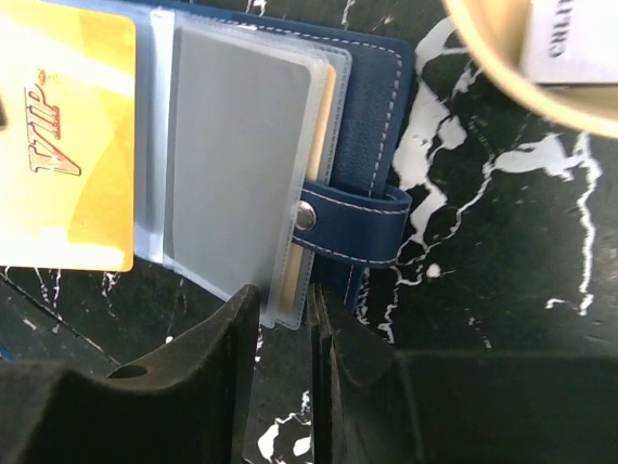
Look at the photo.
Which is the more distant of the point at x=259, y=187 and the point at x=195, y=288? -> Of the point at x=259, y=187 and the point at x=195, y=288, the more distant from the viewpoint is the point at x=195, y=288.
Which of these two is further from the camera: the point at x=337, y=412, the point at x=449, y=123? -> Comparing the point at x=449, y=123 and the point at x=337, y=412, the more distant object is the point at x=449, y=123.
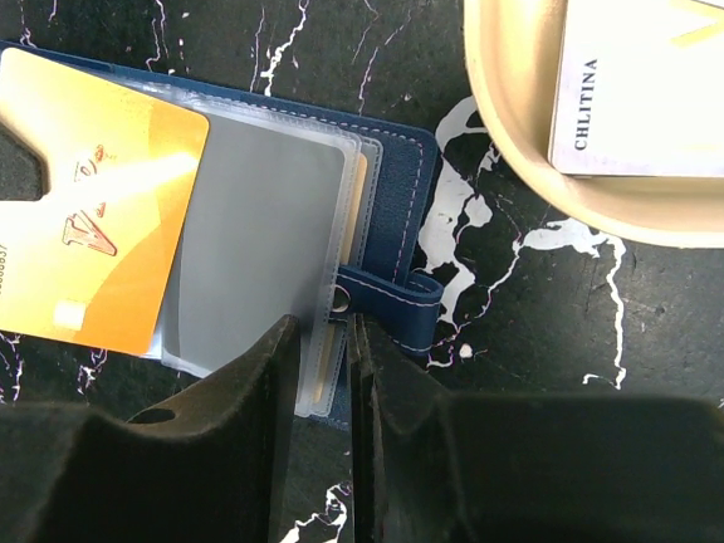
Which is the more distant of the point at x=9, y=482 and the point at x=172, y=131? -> Of the point at x=9, y=482 and the point at x=172, y=131, the more distant from the viewpoint is the point at x=172, y=131.
